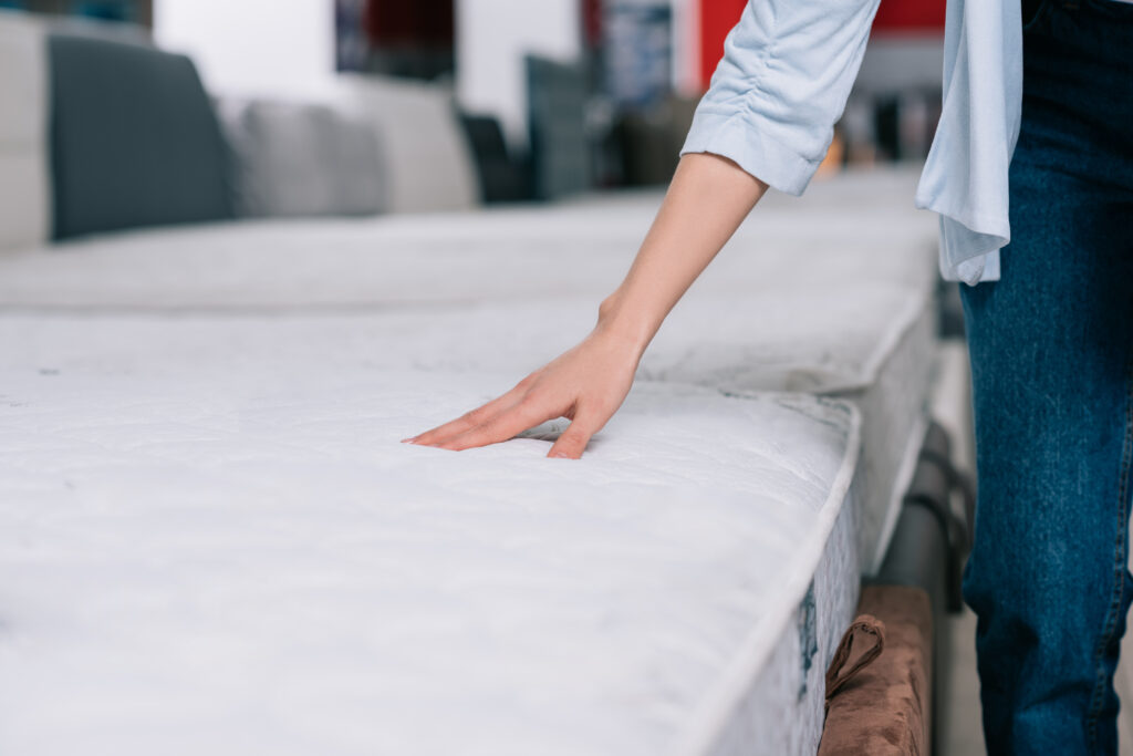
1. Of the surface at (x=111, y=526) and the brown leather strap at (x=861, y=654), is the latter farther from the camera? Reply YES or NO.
YES
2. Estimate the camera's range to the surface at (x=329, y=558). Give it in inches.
around 48 in
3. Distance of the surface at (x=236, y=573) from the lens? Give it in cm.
around 120 cm
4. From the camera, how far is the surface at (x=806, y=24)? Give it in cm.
around 154 cm
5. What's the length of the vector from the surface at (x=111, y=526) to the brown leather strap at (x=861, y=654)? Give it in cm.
around 69 cm
